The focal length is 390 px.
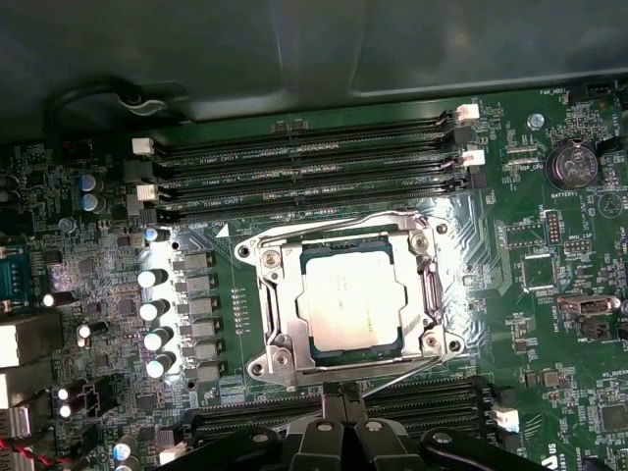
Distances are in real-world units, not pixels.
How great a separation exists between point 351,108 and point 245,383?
0.458ft

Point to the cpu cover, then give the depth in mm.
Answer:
(283, 295), 178 mm

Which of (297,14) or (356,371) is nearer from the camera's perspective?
(297,14)

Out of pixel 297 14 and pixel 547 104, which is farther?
pixel 547 104

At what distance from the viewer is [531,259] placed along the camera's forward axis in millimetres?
186

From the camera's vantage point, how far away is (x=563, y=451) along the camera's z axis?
18.6cm

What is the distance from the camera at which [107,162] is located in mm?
184

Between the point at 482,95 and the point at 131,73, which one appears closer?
the point at 131,73

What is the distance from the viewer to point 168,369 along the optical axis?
0.179 meters

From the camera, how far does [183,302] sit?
182 millimetres

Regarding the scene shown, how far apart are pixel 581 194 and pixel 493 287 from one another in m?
0.063

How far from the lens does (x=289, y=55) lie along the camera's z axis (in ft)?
0.455

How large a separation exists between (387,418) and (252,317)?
7.8 cm

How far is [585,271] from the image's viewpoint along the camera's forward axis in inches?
7.36

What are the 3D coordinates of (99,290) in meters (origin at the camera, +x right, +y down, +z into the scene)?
(-0.101, 0.024, 0.183)

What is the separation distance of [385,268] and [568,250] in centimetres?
9.2

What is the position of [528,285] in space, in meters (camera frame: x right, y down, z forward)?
(0.104, 0.021, 0.186)

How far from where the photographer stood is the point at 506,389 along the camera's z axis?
167mm
